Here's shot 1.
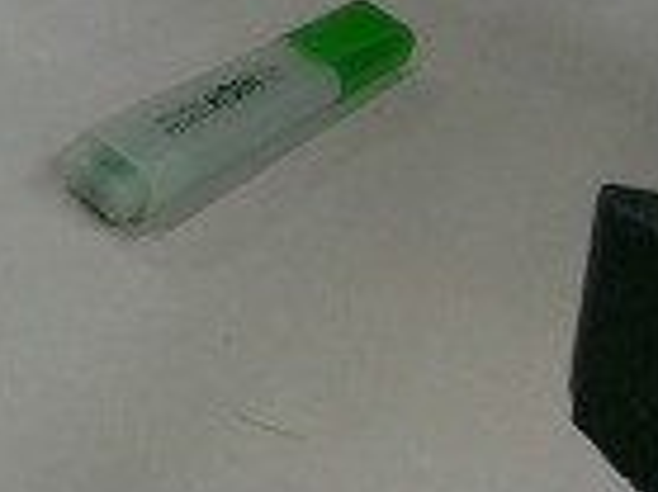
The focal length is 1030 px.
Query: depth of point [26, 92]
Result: roughly 24.8 centimeters
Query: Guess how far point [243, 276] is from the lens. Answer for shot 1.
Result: roughly 23.0 centimeters
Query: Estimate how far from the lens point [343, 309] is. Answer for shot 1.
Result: roughly 23.3 centimeters
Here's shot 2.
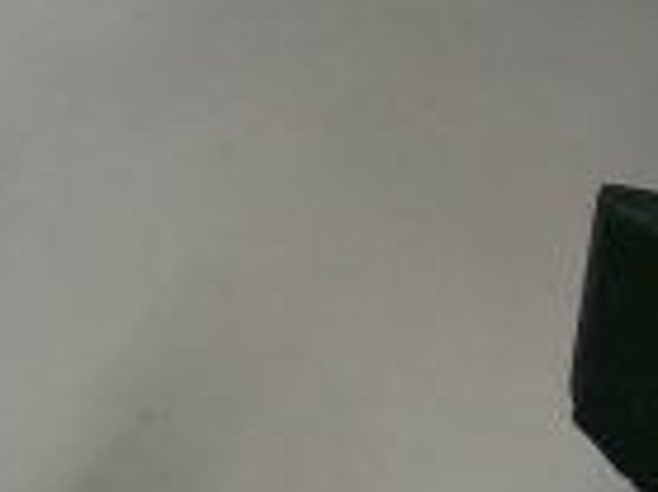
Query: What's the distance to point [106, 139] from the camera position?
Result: roughly 20.7 centimeters
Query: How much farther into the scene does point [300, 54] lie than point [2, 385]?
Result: roughly 7.8 centimeters
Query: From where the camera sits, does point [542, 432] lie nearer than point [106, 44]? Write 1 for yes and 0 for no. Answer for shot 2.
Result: 1
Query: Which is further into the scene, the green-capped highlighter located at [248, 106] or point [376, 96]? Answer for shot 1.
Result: point [376, 96]
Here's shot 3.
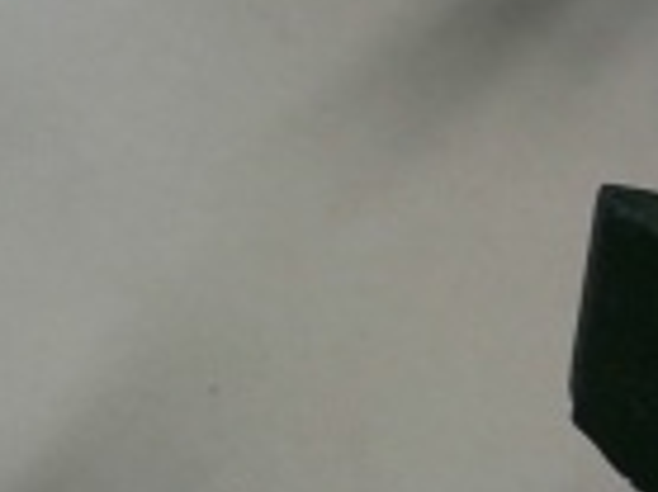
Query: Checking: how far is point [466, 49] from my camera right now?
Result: roughly 24.7 centimeters
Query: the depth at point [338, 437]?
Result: roughly 17.3 centimeters
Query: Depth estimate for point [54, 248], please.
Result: roughly 17.5 centimeters
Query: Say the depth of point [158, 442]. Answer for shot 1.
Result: roughly 19.2 centimeters
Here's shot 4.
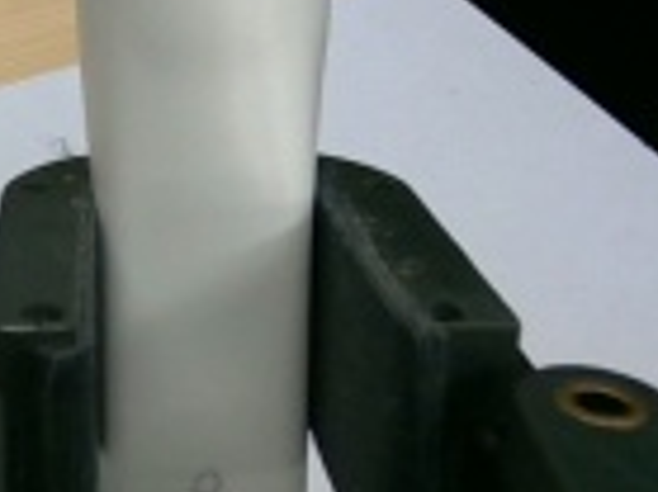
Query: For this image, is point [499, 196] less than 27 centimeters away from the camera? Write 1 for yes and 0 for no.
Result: 0
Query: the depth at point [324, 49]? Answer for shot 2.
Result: roughly 24.6 centimeters
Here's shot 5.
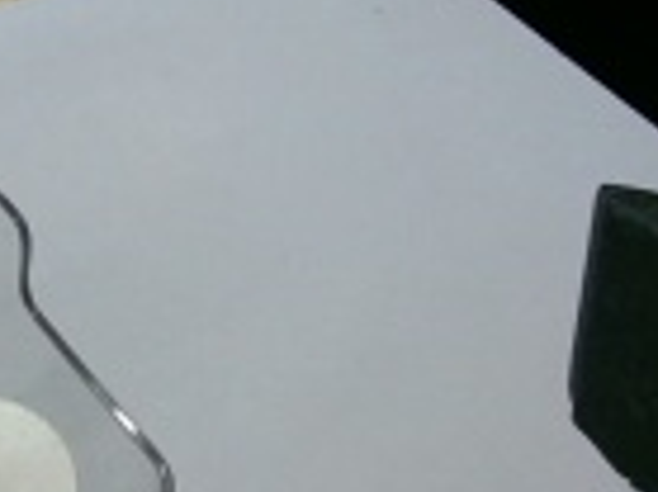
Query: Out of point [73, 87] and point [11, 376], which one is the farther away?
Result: point [73, 87]
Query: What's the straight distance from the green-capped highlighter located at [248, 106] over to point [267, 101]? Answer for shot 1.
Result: roughly 0.6 centimeters
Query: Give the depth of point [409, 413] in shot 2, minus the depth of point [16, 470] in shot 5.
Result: 3.9 centimeters
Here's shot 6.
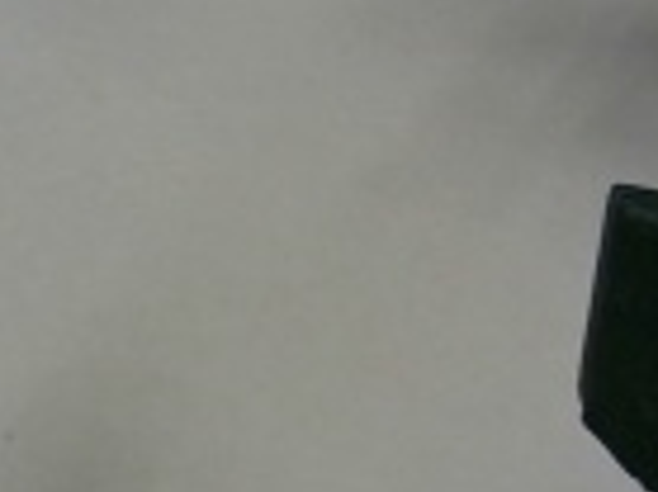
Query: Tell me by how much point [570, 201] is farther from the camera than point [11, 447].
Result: roughly 10.8 centimeters
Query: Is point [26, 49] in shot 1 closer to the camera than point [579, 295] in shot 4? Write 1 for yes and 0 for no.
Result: 1
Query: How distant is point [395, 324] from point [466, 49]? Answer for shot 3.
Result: roughly 8.4 centimeters
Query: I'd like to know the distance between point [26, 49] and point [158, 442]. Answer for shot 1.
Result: roughly 12.1 centimeters
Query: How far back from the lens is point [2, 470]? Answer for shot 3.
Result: roughly 14.8 centimeters
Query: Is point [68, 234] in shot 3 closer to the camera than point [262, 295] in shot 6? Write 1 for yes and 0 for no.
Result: 1
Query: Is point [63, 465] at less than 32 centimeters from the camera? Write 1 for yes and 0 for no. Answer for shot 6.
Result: 1
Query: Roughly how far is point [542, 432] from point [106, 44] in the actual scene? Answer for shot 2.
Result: roughly 12.0 centimeters
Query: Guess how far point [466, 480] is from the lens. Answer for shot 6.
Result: roughly 20.4 centimeters
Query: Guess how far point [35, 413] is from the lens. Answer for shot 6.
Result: roughly 17.4 centimeters
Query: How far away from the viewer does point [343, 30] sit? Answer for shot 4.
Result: roughly 42.4 centimeters
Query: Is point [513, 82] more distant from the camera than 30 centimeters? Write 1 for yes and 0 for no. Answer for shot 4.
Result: 1
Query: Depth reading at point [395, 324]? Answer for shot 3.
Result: roughly 19.1 centimeters
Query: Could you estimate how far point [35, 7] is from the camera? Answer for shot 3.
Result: roughly 21.0 centimeters
